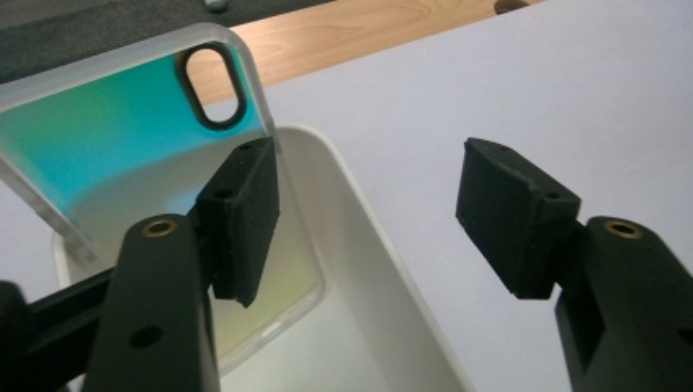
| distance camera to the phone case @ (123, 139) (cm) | 11.1 |
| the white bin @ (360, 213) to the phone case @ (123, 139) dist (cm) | 8.2 |
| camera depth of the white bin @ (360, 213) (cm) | 13.1 |
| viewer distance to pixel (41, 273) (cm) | 19.2 |
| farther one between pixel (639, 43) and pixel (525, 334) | pixel (639, 43) |
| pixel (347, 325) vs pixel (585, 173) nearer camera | pixel (347, 325) |
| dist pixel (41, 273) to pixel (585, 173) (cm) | 35.8 |
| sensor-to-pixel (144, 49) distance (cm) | 9.8 |
